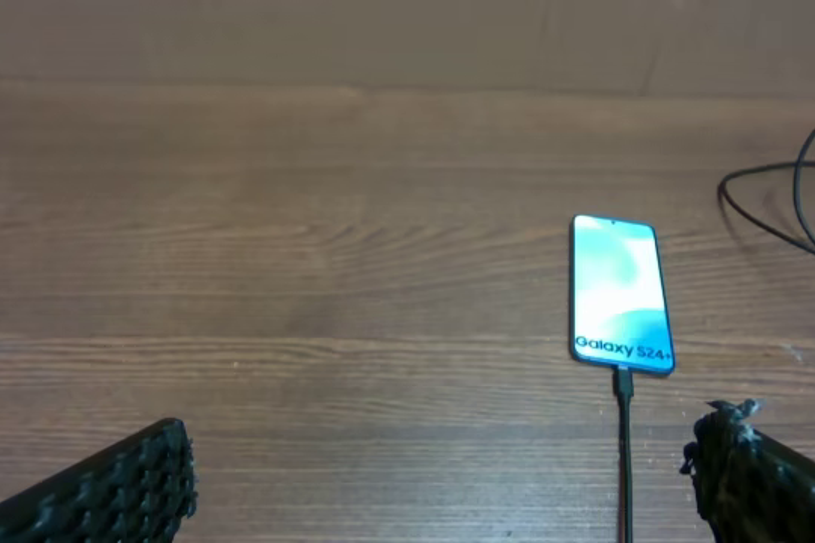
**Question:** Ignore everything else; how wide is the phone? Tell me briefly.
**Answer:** The real-world width of the phone is close to 7.7 centimetres.

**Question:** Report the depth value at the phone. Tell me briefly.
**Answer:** The phone sits 37.1 centimetres from the camera.

